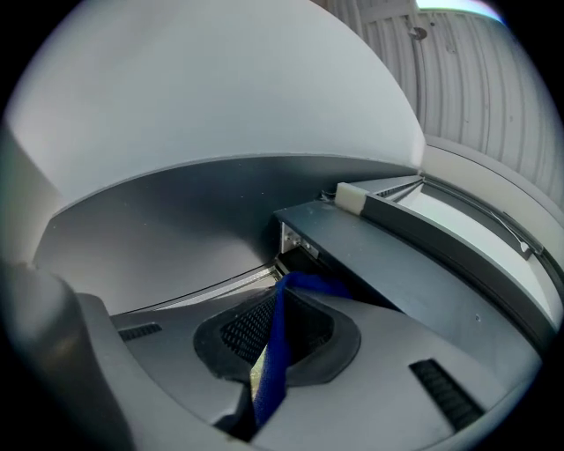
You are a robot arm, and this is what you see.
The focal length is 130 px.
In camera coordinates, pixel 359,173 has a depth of 17.3 centimeters.
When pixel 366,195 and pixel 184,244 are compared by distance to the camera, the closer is pixel 184,244.
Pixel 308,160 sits 11.3 centimeters from the camera.
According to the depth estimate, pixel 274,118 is 11.8 centimeters from the camera.
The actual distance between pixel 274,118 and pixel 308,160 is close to 6.2 centimeters.
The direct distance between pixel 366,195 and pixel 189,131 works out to 16.5 centimeters.
